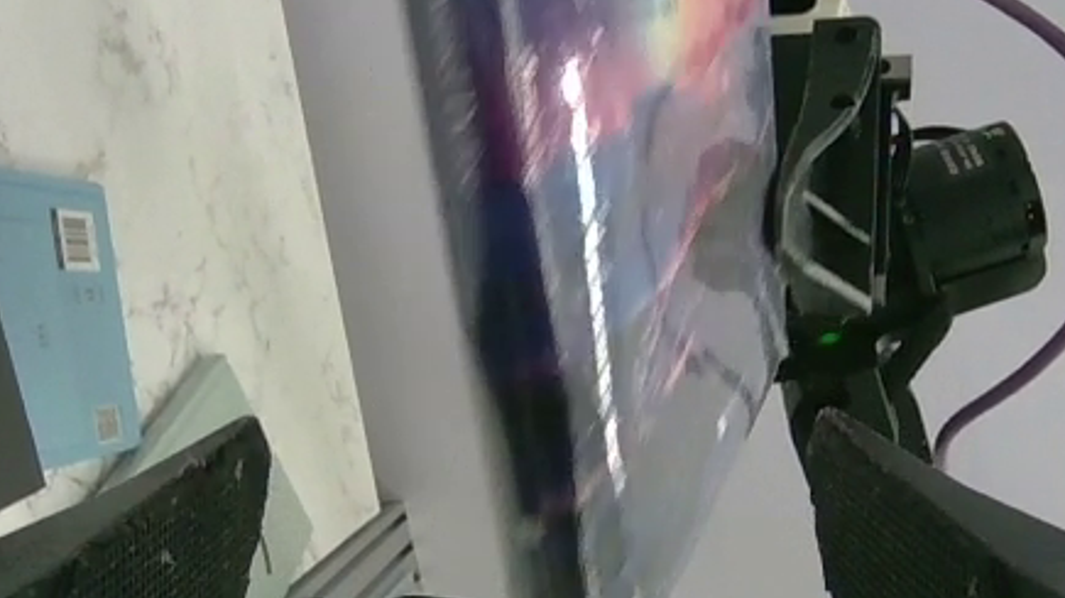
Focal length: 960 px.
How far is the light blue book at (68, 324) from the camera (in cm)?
49.3
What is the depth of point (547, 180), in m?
0.126
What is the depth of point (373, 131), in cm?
87.9
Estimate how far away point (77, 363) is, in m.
0.493
